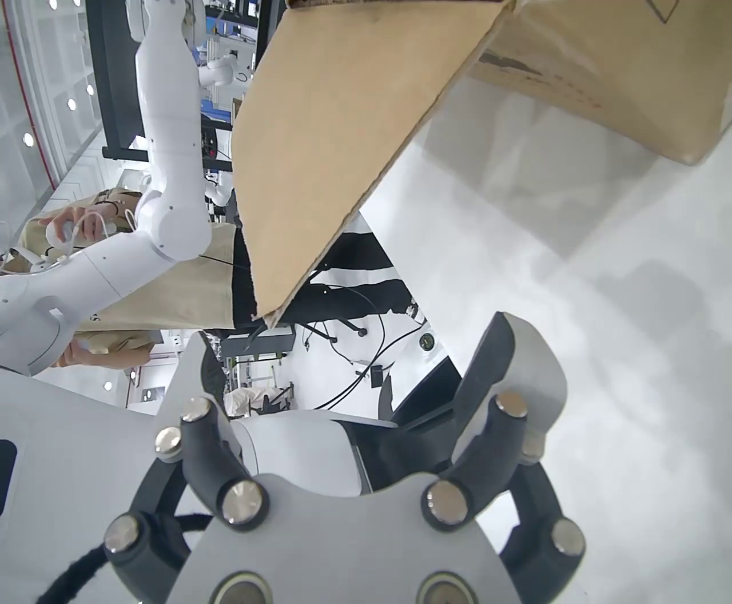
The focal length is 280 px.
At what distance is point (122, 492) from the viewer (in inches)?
10.47

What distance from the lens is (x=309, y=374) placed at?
2197 mm

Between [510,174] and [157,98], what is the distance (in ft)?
1.527

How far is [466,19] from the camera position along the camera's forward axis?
0.221 ft

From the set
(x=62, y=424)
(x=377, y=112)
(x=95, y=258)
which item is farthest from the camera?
(x=95, y=258)

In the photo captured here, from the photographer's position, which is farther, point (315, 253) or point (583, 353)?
point (583, 353)

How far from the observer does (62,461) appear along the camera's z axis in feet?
0.792

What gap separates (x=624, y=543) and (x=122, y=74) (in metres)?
0.993

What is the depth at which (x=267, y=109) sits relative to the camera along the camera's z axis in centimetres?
18.4

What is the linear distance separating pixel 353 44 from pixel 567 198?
173mm

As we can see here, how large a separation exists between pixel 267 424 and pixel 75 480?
0.227 meters

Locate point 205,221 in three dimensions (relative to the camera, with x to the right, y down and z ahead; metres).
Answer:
(-0.261, -0.132, 0.462)

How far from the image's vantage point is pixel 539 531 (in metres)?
0.060

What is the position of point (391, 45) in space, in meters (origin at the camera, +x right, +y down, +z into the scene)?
(0.012, -0.091, 0.092)

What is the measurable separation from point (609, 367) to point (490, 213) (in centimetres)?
15.1

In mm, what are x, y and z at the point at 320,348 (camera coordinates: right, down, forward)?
(-280, 358, 2016)

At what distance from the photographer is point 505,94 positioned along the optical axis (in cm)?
22.1

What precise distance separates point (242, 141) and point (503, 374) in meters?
0.240

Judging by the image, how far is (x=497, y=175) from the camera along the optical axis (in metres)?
0.239

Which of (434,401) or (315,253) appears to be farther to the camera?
(434,401)

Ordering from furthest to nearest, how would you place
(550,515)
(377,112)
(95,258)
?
(95,258), (377,112), (550,515)

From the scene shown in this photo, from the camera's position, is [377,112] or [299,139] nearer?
[377,112]

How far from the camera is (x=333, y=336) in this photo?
6.057ft
